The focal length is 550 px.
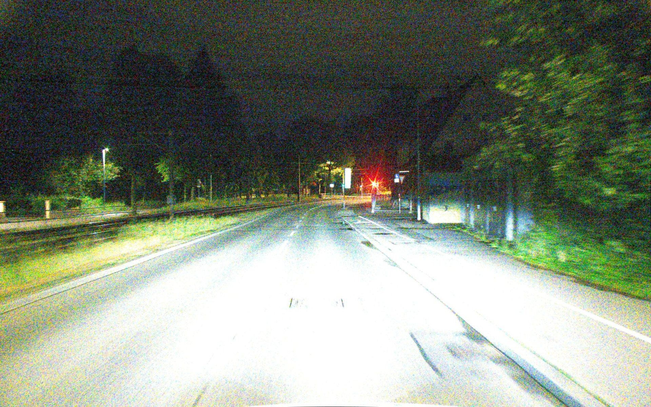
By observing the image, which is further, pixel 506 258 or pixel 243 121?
pixel 243 121

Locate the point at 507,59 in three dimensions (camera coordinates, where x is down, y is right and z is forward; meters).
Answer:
(-3.21, 4.23, 13.13)

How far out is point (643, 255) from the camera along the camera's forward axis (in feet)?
27.1

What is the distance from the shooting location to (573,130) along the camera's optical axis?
39.0ft

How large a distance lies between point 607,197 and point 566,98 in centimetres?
284

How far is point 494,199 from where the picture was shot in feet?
69.0

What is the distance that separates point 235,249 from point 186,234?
4.25 metres

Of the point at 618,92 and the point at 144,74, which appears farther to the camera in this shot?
the point at 144,74

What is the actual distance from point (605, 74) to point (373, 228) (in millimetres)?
13658

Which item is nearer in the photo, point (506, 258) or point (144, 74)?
point (506, 258)

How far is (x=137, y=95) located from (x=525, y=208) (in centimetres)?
3572

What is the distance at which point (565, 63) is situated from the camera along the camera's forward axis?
11829mm

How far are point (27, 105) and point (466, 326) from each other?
6499 cm

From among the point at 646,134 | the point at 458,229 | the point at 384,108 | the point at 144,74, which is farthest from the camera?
the point at 384,108

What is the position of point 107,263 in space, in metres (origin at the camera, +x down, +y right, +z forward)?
(1.22, -4.54, 11.12)

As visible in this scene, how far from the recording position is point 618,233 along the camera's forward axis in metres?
10.1

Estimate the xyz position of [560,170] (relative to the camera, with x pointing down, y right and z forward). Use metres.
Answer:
(-0.58, 4.78, 11.37)

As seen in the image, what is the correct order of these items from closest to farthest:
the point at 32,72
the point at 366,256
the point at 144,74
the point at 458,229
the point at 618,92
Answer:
the point at 618,92
the point at 366,256
the point at 458,229
the point at 144,74
the point at 32,72

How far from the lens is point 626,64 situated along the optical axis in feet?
36.8

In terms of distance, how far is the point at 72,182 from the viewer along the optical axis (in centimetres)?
5608

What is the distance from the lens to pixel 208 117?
63101 mm

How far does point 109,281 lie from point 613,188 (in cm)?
871

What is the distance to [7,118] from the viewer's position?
170 feet
